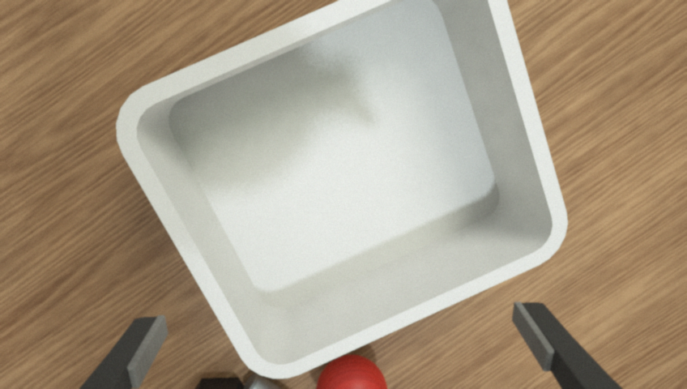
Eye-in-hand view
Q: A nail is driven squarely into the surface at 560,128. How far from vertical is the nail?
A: 0 deg
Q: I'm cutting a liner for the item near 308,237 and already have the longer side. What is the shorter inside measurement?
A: 0.109 m
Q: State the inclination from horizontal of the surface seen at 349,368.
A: 77 deg
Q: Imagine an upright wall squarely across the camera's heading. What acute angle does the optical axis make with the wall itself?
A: 17 deg
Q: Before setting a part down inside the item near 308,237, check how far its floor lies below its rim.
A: 0.045 m
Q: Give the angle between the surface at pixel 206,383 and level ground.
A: 90 deg
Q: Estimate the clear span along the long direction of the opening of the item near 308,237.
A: 0.127 m
